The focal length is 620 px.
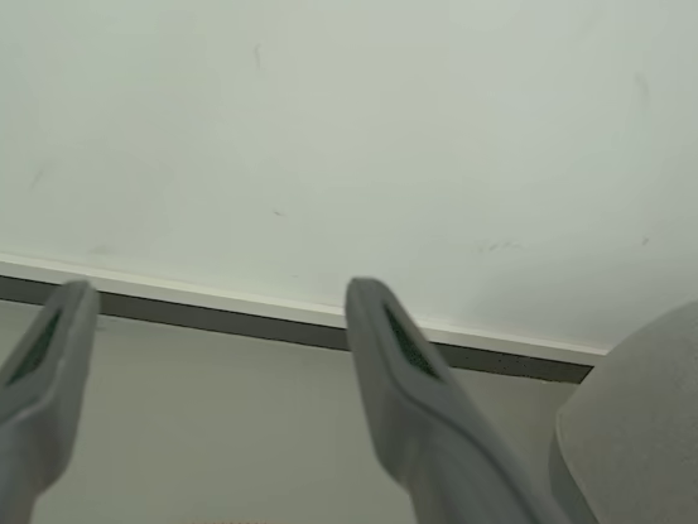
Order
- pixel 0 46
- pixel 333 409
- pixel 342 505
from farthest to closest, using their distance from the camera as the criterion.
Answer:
pixel 333 409, pixel 342 505, pixel 0 46

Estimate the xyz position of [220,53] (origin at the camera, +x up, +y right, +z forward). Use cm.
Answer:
(21.6, -13.1, 62.1)

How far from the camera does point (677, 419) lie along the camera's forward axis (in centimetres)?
62.3

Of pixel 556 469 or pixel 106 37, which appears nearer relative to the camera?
pixel 106 37

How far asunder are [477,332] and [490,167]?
269mm

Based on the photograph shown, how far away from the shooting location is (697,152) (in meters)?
0.84

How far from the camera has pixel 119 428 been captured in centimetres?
65.4

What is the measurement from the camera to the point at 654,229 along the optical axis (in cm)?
89.8

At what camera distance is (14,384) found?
7.8 centimetres

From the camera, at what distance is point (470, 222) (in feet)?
2.71

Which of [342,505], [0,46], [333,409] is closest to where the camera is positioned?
[0,46]

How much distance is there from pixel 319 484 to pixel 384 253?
0.30 m

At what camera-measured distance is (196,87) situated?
63.5cm

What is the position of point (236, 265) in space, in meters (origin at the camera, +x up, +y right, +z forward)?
(-0.005, -0.143, 0.783)

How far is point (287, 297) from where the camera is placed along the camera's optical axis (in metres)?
0.83

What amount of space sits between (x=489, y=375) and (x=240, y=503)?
1.570 ft

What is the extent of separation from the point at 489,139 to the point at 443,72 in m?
0.10

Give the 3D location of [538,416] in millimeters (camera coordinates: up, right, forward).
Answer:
(-219, 262, 955)

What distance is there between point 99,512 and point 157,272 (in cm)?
30.1

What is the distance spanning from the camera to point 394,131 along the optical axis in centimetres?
72.3

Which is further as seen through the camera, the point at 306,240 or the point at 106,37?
the point at 306,240

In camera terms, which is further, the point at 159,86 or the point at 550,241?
the point at 550,241

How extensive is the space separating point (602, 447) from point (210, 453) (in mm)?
405
